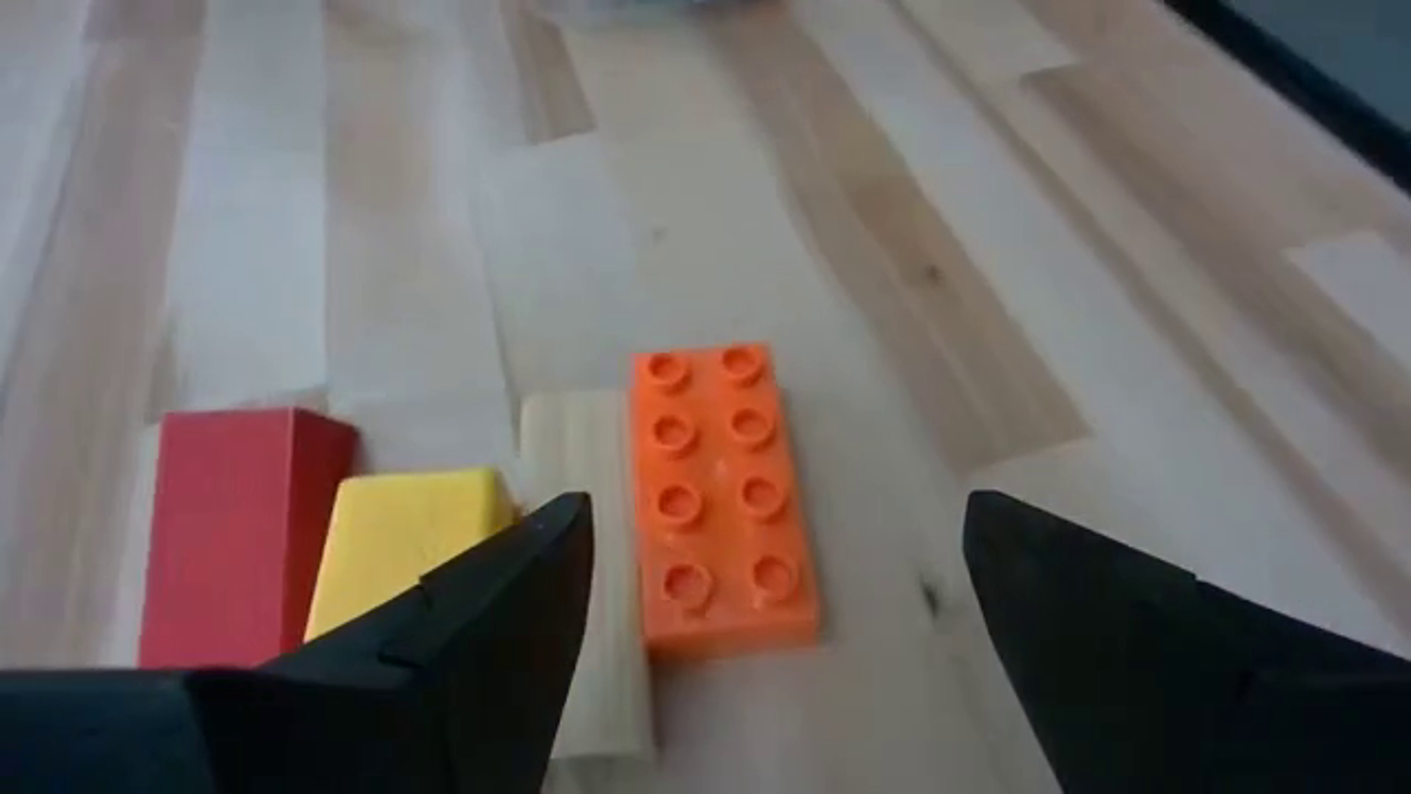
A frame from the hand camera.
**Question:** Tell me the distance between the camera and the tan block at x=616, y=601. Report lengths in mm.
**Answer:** I'd say 148mm.

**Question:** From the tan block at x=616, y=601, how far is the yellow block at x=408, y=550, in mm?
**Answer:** Looks like 44mm.

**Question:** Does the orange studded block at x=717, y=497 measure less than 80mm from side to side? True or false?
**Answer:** True.

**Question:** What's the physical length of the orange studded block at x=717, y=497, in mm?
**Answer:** It's about 64mm long.

